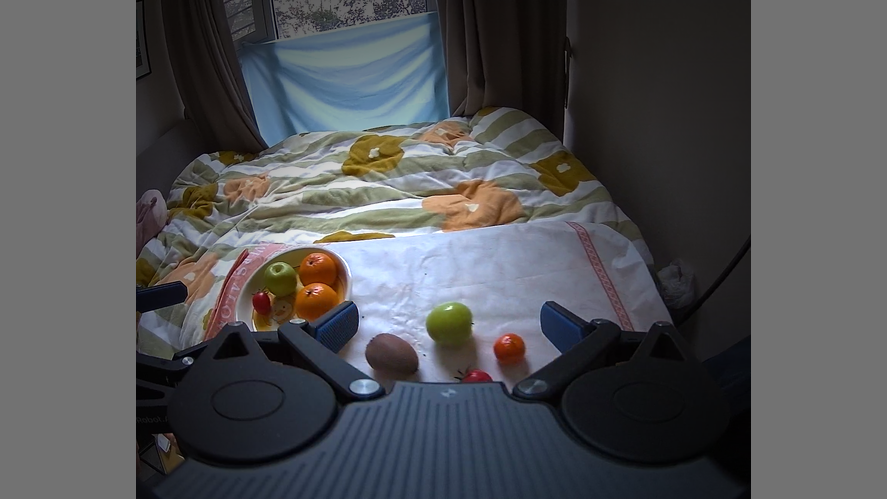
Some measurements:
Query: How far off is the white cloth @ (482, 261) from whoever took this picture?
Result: about 0.436 meters
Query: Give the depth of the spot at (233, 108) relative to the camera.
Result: about 1.128 meters
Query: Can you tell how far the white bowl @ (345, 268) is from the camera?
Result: about 0.390 meters
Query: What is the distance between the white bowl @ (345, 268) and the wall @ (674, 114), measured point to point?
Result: about 0.972 meters
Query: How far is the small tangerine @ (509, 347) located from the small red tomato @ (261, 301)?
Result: about 0.354 meters
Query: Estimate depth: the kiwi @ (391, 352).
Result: about 0.296 meters
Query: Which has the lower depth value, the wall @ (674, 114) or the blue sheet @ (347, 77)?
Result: the wall
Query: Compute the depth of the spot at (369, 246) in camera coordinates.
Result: about 0.478 meters
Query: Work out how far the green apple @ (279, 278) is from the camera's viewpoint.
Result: about 0.365 meters
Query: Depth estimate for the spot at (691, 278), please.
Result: about 0.617 meters
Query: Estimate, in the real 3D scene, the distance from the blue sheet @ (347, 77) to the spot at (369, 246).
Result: about 1.291 meters
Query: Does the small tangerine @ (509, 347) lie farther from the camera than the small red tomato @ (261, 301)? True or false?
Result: false
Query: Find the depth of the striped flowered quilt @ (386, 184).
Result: about 0.934 meters
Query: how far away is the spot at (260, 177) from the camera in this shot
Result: about 1.020 meters
